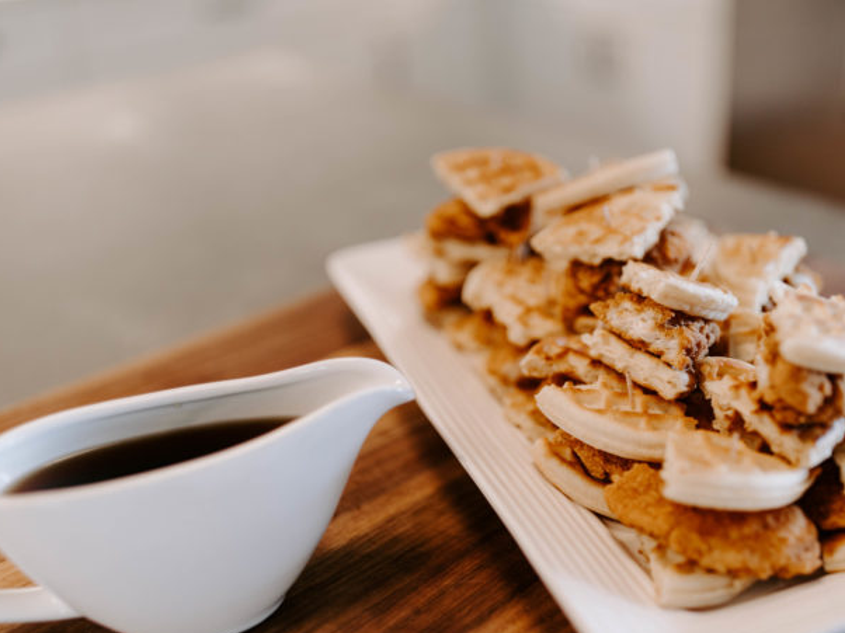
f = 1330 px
Tell me the actual length of the golden fried chicken piece at (717, 529). I need it in cm. 6.9cm
So how long's the dark brown syrup at (145, 454) in cm? 9.4cm
If I'm looking through this camera, how far away is the dark brown syrup at (145, 454) in cm? 42.5cm
